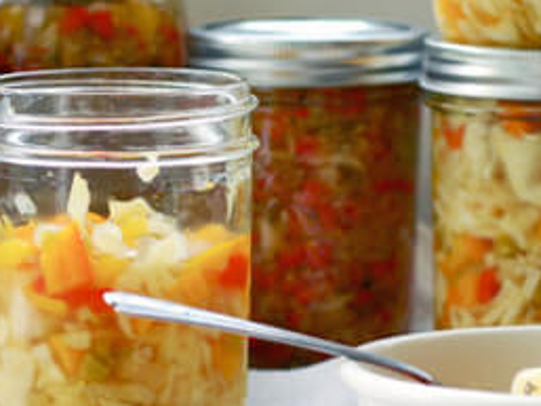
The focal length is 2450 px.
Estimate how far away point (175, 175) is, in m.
0.797
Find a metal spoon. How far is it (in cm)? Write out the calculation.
Location: (253, 331)
Edges: (102, 297), (434, 381)
Span in pixels = √((434 − 102)² + (381 − 297)²) = 342 px
True span ≈ 10.6 cm
Distance from the camera = focal length × true span ÷ span in pixels = 2450 × 10.6 ÷ 342 = 75.9 cm
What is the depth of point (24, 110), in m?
0.814
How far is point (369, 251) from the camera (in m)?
0.930
